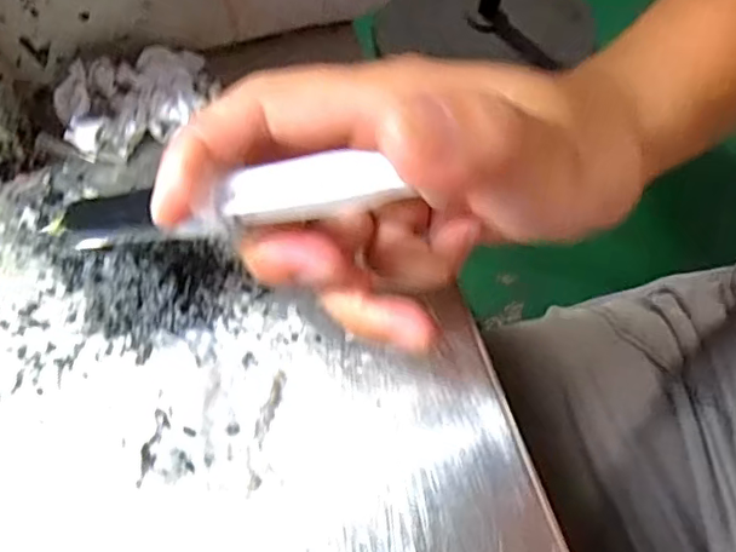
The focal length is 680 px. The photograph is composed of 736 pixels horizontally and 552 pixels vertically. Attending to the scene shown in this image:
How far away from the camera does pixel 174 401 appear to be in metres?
0.235

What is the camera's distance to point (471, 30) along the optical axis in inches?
47.31

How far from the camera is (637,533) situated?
39.9 cm

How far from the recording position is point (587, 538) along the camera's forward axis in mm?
405

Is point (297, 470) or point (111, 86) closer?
point (297, 470)

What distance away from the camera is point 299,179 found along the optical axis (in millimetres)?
165

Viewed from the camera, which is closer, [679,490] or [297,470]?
[297,470]

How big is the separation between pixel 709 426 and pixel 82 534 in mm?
328

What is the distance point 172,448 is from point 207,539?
0.032m

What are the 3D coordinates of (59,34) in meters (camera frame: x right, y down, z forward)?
(-0.129, -0.101, 0.280)

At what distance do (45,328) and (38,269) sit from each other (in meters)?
0.025

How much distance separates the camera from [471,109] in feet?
0.454

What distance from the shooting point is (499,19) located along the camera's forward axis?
1.232 meters

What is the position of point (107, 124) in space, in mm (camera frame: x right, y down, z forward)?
(-108, -63, 278)

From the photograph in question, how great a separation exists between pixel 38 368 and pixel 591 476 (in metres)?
0.301

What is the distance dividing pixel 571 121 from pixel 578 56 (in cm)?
123.6

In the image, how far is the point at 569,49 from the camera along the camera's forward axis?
1.279 m

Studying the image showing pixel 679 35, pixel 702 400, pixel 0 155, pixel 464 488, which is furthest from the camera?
pixel 702 400

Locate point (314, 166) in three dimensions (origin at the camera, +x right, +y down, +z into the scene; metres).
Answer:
(-0.013, -0.027, 0.163)

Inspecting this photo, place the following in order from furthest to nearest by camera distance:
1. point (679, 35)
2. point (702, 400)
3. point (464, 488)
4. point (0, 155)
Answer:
1. point (702, 400)
2. point (0, 155)
3. point (464, 488)
4. point (679, 35)

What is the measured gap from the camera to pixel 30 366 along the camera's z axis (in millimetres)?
254

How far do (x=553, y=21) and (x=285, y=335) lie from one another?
3.894ft

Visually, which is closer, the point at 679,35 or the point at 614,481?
the point at 679,35
